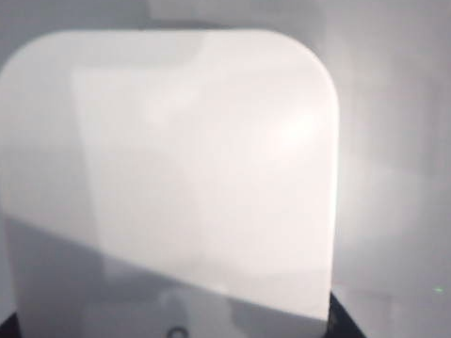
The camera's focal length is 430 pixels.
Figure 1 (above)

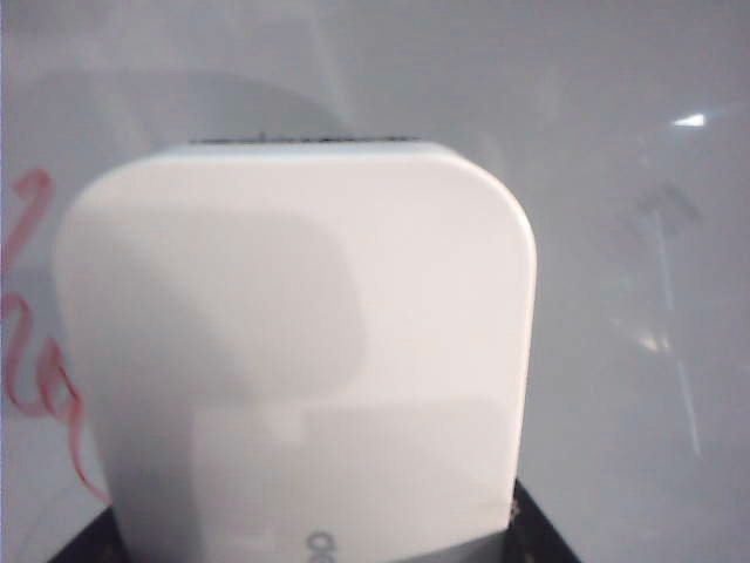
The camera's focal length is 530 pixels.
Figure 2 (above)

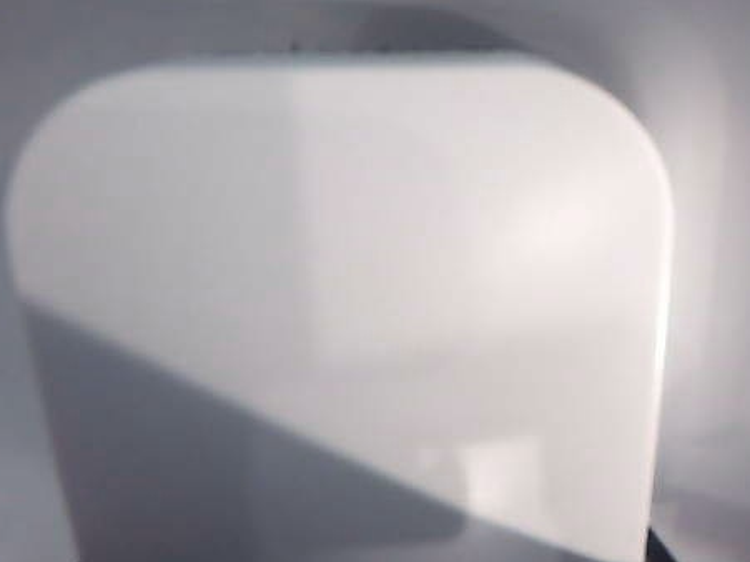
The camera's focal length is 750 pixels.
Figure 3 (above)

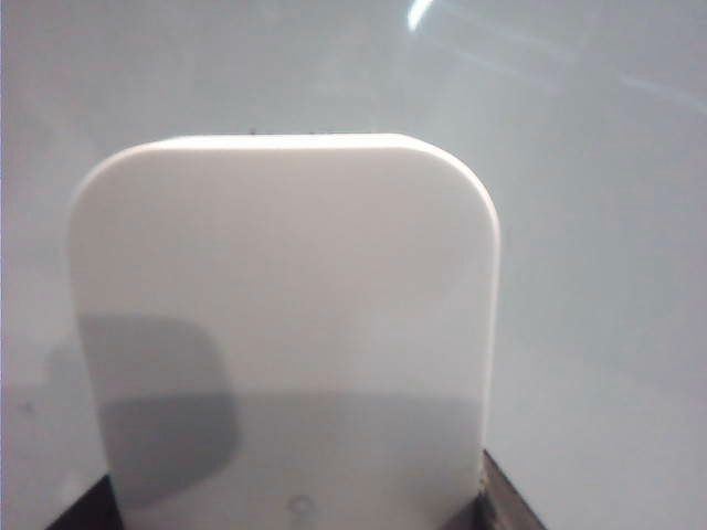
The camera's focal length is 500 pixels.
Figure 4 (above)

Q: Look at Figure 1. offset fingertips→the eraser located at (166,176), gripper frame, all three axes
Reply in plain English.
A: 3 millimetres to the left, 32 millimetres up and 5 millimetres forward in the gripper frame.
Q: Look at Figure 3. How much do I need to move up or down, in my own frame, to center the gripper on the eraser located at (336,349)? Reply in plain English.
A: Move 30 millimetres up.
